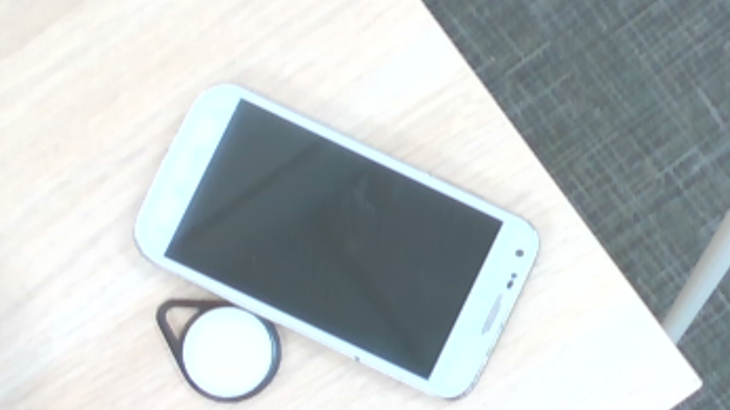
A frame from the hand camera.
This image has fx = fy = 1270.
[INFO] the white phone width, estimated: 7.0 centimetres
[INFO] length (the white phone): 13.8 centimetres
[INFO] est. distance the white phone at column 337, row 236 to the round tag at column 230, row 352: 5.8 centimetres
